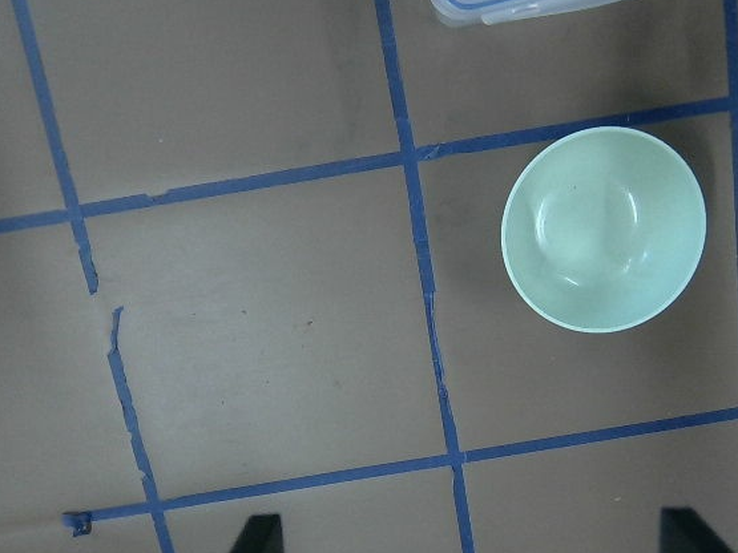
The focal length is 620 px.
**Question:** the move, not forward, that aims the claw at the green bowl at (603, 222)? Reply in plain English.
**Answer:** The move is 12.0 centimeters to the right and 8.3 centimeters up.

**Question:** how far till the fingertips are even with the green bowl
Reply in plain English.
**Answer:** Approx. 30.6 centimeters.

